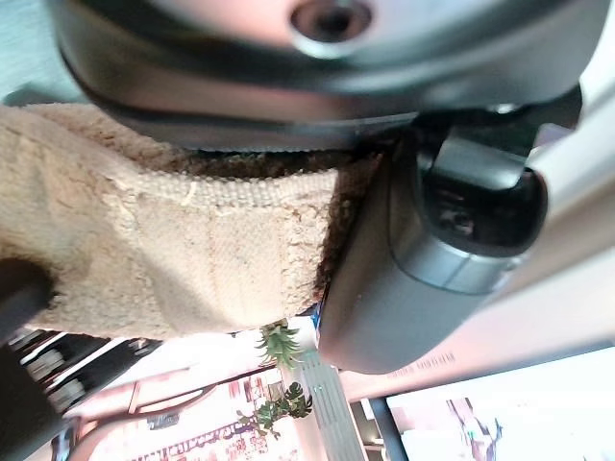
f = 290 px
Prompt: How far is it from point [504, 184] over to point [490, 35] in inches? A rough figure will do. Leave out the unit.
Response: 1

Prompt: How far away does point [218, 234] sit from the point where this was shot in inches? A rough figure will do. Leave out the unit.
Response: 3

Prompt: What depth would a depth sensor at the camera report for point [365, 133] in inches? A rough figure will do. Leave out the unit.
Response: 2

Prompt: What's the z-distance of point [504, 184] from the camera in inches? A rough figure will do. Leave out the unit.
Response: 2

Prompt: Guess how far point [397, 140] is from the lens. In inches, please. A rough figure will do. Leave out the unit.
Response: 2

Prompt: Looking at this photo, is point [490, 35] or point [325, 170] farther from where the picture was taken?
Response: point [325, 170]

